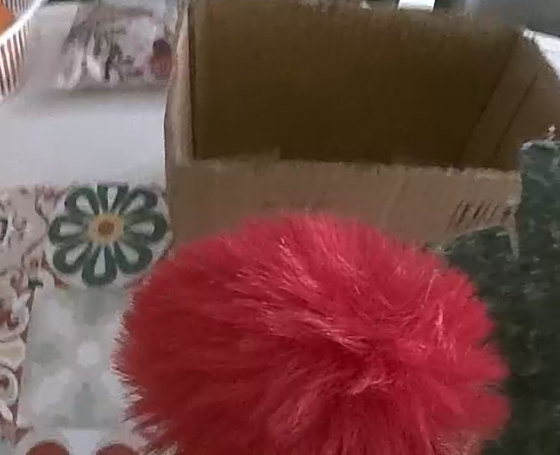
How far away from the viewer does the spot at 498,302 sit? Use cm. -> Approximately 14.5 cm
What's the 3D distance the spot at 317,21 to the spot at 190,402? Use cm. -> Approximately 29.1 cm
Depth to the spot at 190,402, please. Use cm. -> Approximately 8.0 cm
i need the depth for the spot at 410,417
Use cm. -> Approximately 7.9 cm
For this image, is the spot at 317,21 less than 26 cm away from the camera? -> No
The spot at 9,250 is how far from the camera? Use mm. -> Approximately 363 mm
